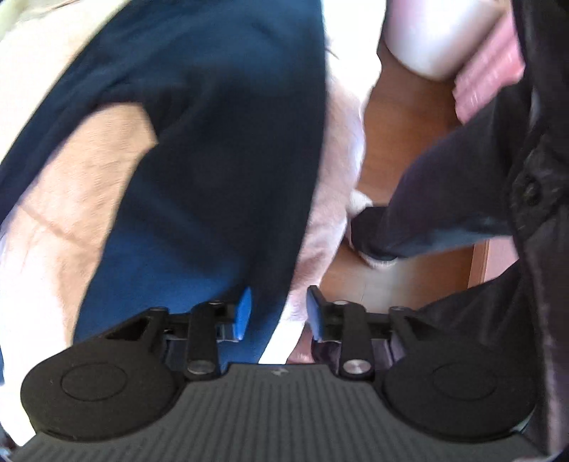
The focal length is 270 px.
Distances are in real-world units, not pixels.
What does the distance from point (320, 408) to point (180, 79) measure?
0.283 metres

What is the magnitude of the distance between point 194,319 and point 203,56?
257 mm

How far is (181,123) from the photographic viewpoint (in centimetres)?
20.6

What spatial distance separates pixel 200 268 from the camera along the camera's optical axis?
0.192 meters

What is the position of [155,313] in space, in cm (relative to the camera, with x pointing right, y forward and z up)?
(-5.1, 9.2, -3.0)

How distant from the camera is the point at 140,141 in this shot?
0.728 feet

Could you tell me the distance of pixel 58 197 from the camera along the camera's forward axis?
21.2 centimetres

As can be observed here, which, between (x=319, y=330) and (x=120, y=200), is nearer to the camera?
(x=319, y=330)

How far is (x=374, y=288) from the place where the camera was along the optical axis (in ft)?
2.579

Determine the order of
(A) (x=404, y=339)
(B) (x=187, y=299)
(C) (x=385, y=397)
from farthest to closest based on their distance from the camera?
(B) (x=187, y=299)
(A) (x=404, y=339)
(C) (x=385, y=397)

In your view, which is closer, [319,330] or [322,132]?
[319,330]

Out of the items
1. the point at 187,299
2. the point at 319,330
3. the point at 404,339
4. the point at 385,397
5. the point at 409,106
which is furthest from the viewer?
the point at 409,106

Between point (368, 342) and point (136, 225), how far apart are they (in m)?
0.194

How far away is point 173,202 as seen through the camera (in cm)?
19.6

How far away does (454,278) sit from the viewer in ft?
2.544

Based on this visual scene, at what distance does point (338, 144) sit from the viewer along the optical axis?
0.717ft

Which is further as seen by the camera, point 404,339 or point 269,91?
point 269,91

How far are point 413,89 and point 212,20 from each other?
3.046 ft

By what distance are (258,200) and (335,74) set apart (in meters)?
0.159

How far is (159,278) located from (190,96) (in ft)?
0.546

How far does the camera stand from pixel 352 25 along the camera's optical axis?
0.253 metres

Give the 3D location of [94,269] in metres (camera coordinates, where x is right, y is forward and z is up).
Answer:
(-0.178, 0.200, -0.030)

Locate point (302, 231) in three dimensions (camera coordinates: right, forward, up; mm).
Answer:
(13, 200, 4)
